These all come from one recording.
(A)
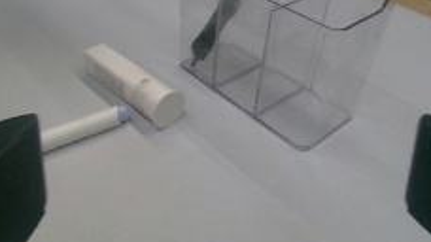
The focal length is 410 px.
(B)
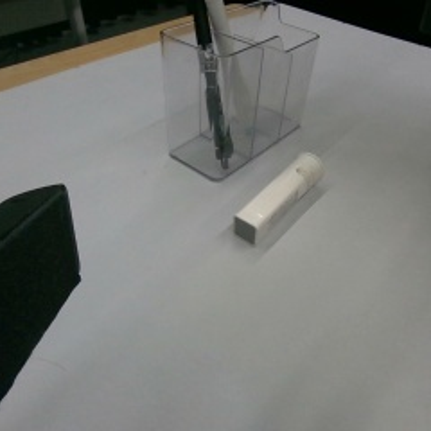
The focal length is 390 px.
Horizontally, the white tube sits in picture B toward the right.
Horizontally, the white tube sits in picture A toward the left.
